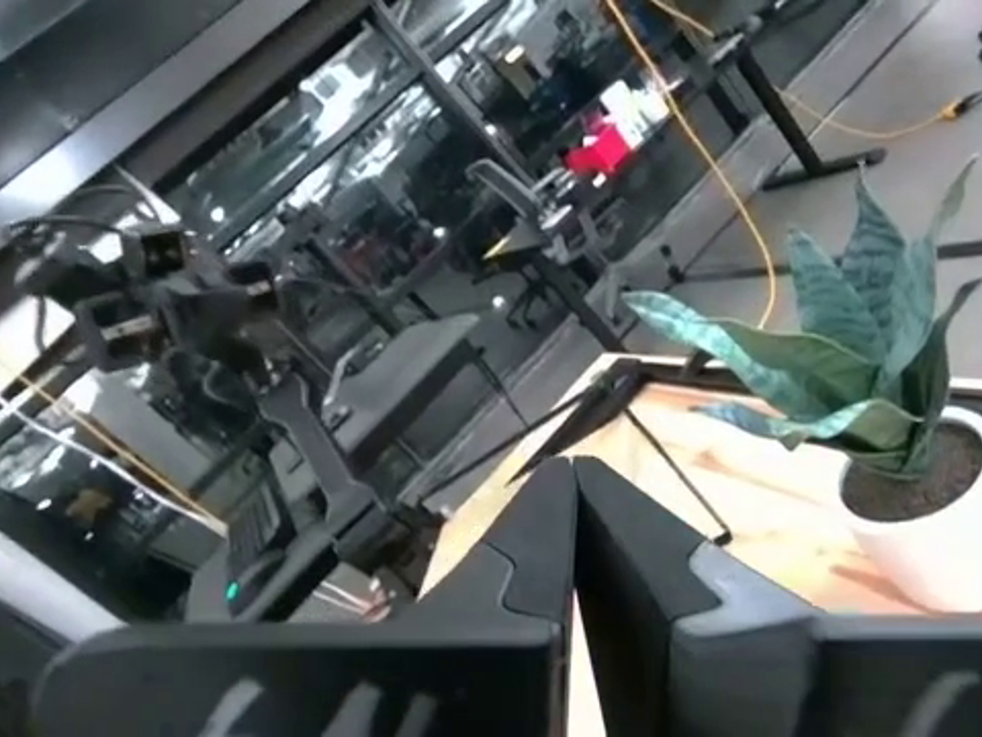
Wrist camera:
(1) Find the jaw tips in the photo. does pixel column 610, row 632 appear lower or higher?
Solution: In the photo, pixel column 610, row 632 appears lower than the jaw tips.
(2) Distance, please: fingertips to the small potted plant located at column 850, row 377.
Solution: About 278 millimeters straight-line.
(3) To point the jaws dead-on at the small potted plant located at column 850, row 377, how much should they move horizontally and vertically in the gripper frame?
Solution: You'd move 161 millimeters right and 66 millimeters down.
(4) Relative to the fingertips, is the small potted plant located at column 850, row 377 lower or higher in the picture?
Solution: In the picture, the small potted plant located at column 850, row 377 appears higher than the fingertips.
